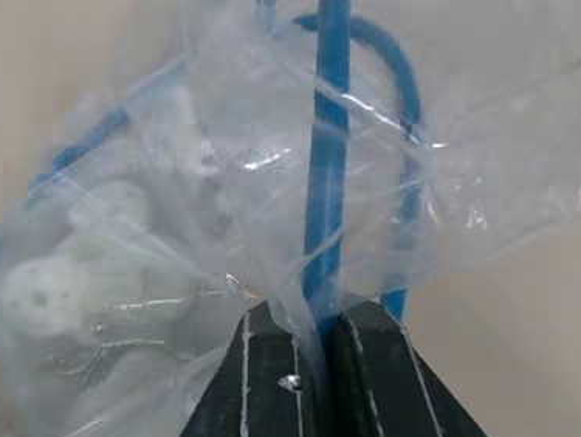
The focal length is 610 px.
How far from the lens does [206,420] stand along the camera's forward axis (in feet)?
0.213

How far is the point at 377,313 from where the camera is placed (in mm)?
80

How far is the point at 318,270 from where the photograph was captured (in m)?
0.087

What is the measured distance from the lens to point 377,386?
68mm
